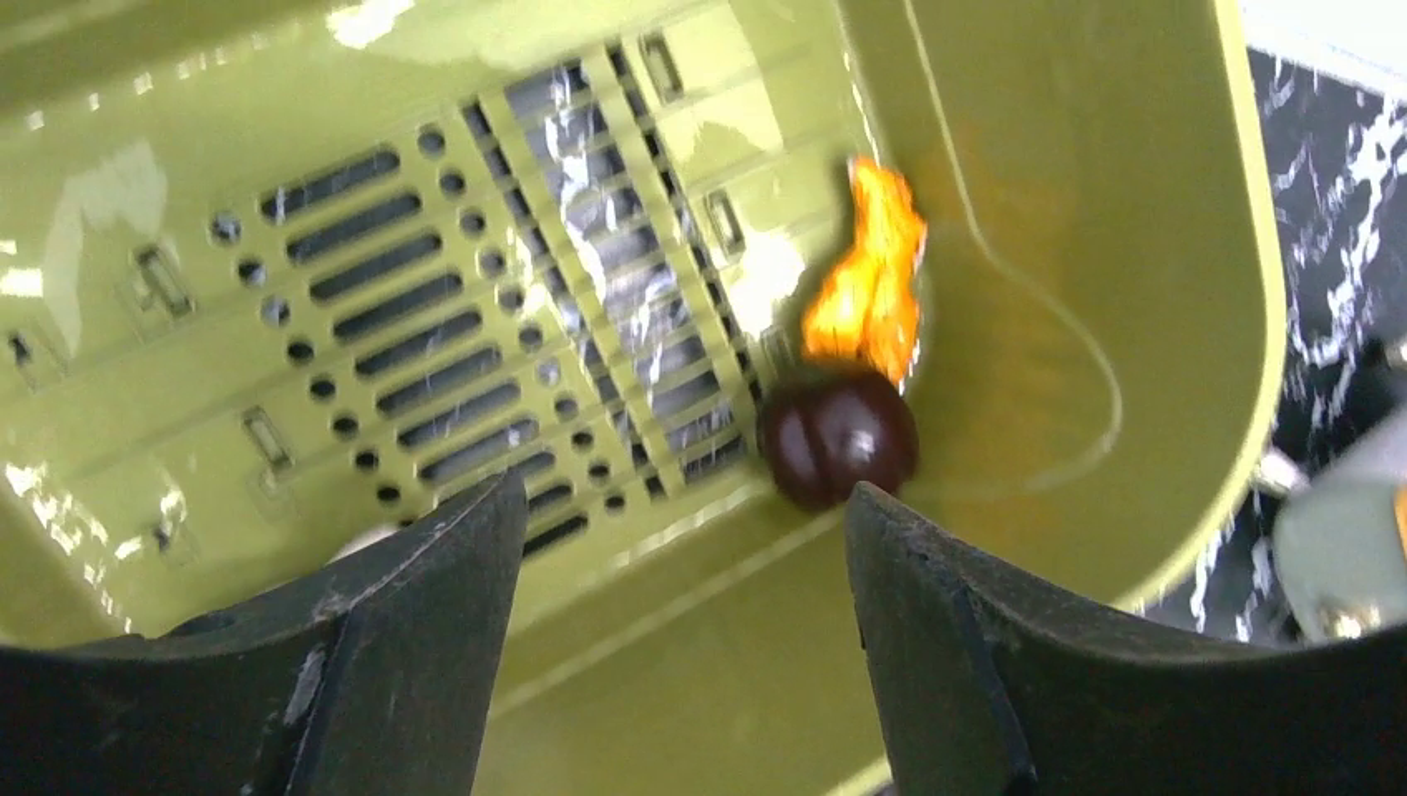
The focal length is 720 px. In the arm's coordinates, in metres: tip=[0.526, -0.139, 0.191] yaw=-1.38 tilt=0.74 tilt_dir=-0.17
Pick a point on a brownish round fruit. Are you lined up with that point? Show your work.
Brownish round fruit: pixel (837, 431)
Where the gripper would land if it went straight down: (572, 382)
Error right in the picture ≈ 0.091 m
Error up in the picture ≈ -0.015 m
Picture right, in the arm's axes = (cos(yaw), sin(yaw)) = (cos(-1.38), sin(-1.38)) = (0.190, -0.982)
Picture up, in the arm's axes = (-sin(yaw), cos(yaw)) = (0.982, 0.190)
Move = error right * picture right + error up * picture up = 0.091 * (0.190, -0.982) + (-0.015) * (0.982, 0.190) = (0.003, -0.092) m
Goal = tip + move = (0.526, -0.139) + (0.003, -0.092) = (0.529, -0.231) m
Length of the move = sqrt(0.003^2 + (-0.092)^2) = 0.092 m
Lined up (within 0.02 m)? 0.092 >= 0.02, so no
